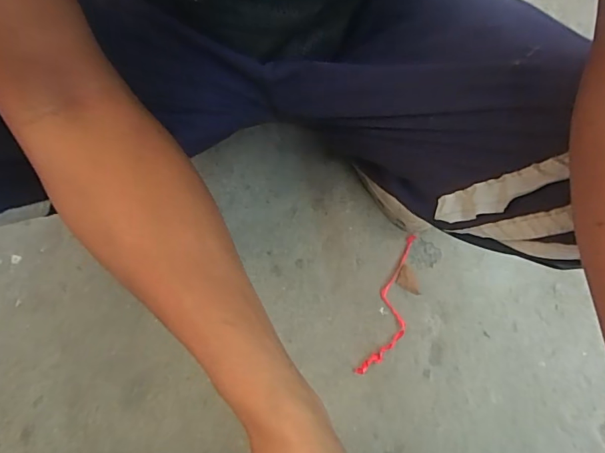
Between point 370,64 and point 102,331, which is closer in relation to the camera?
point 370,64

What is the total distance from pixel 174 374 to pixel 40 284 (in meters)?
0.232

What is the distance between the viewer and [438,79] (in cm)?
32.0

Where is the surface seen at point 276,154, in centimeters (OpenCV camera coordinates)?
(-4.0, -11.1, 66.8)

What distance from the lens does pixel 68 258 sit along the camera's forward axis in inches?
24.38

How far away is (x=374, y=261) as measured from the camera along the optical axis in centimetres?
63.8

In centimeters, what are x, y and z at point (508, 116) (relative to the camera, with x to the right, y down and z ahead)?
(13.7, -7.4, 29.0)

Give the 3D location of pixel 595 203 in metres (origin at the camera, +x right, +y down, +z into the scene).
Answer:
(0.135, -0.011, 0.200)

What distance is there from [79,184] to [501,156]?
26.8 centimetres

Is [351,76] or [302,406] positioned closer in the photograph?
[302,406]

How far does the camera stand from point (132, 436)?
56.8 centimetres

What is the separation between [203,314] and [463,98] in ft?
0.758

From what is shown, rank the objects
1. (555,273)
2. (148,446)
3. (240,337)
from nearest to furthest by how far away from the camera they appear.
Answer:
(240,337), (148,446), (555,273)

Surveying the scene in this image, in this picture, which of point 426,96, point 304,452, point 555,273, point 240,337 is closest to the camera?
point 304,452

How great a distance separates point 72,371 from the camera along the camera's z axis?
589 mm

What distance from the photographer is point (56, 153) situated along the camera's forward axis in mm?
249

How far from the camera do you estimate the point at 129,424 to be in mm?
572

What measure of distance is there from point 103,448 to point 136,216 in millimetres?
460

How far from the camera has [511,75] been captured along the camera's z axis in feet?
0.942

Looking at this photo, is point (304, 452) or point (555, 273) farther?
point (555, 273)

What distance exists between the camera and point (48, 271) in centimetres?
62.1

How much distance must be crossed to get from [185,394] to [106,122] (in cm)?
43.7

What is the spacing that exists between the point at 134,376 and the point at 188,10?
0.461 m
